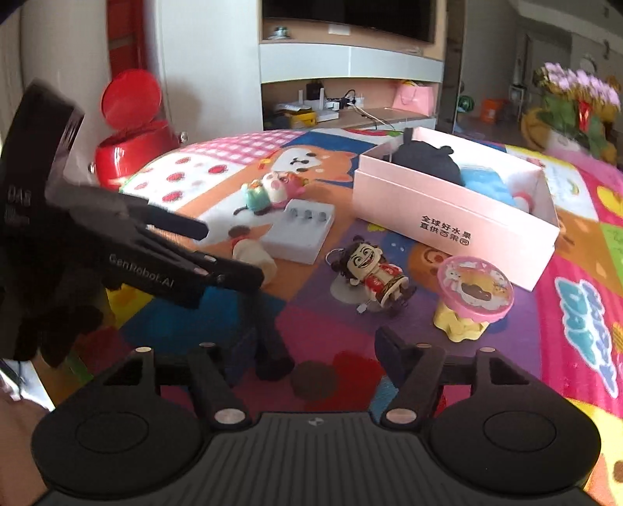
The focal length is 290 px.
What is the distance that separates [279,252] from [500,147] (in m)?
0.562

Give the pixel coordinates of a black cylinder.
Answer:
(271, 343)

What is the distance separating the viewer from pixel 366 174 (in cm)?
25.9

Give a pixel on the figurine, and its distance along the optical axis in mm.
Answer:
(374,274), 198 mm

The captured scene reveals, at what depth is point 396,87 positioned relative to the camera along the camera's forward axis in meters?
1.987

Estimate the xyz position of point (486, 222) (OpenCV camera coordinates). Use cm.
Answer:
(14.1, -3.3, 21.0)

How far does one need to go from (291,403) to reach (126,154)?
2.238 feet

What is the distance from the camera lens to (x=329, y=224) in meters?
0.268

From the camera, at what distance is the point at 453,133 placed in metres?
2.383

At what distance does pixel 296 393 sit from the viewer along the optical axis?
0.512 feet

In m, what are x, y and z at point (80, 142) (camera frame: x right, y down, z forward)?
(-0.821, -0.418, 0.695)

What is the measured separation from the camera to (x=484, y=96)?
3.166 meters

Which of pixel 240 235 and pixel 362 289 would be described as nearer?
pixel 362 289

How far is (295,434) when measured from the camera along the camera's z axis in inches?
1.99

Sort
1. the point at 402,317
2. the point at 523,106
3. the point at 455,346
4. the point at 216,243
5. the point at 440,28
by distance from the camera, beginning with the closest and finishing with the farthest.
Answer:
1. the point at 455,346
2. the point at 402,317
3. the point at 216,243
4. the point at 440,28
5. the point at 523,106

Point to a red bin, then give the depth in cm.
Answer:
(132, 132), 66.3 cm

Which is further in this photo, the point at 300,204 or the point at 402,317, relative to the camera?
the point at 300,204

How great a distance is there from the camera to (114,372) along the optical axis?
6.5 centimetres

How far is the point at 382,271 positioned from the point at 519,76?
614.9 cm

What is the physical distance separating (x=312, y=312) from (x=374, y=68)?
69.94 inches
